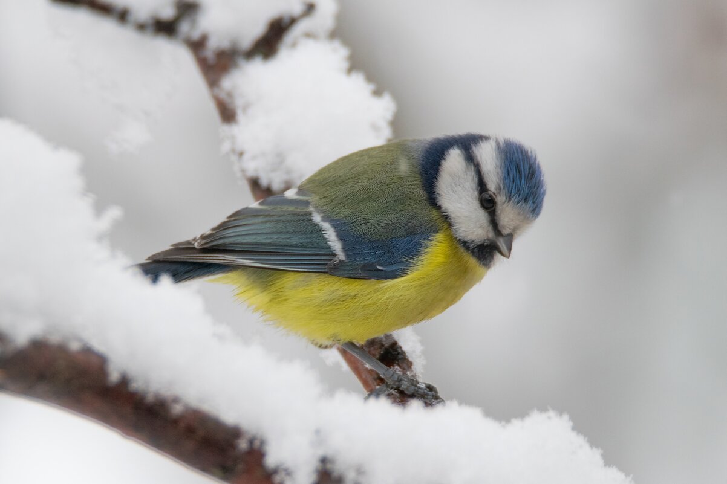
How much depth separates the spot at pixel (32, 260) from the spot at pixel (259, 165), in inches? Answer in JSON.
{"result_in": 4.6}

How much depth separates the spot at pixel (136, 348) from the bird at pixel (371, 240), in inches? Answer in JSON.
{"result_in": 3.7}

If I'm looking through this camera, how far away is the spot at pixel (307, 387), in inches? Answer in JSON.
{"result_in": 6.7}

